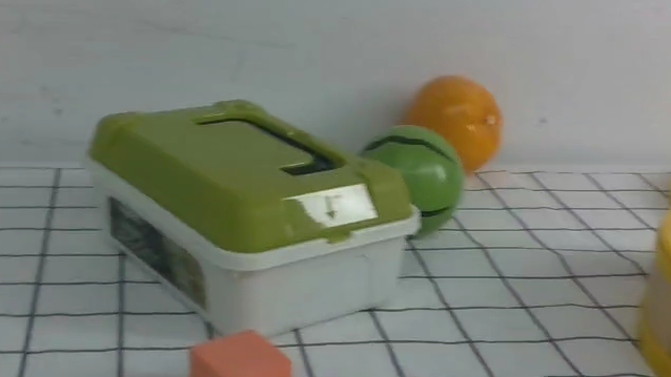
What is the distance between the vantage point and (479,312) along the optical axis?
0.580m

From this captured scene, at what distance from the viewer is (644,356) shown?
1.783ft

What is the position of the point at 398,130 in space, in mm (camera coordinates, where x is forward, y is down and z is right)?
(648, -39, 42)

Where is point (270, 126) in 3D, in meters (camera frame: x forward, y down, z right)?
(0.561, -0.036, -0.038)

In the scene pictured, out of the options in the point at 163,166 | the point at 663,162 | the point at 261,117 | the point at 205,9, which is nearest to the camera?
the point at 163,166

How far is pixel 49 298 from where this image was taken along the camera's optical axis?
54.6 centimetres

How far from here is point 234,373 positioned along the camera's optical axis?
16.67 inches

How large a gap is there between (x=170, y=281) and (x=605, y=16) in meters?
0.440

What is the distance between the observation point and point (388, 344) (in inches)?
20.93

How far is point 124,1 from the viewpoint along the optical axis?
69.6cm

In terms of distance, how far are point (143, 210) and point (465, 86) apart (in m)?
0.308

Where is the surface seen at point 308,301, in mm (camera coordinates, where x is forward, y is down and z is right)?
(535, 64, -15)

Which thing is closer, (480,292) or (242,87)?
(480,292)

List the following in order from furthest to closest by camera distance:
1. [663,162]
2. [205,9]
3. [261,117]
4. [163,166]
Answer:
[663,162] > [205,9] > [261,117] > [163,166]

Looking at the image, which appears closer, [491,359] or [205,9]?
[491,359]

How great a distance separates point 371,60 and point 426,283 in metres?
0.220

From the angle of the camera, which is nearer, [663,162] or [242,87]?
[242,87]

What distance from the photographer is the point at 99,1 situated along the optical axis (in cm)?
69.2

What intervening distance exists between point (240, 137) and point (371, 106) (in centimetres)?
25.2

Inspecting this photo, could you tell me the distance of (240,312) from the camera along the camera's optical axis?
50.4 centimetres

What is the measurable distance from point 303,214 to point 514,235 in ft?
0.872

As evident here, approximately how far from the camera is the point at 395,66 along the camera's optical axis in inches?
30.09

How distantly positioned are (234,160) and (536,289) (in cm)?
23.0
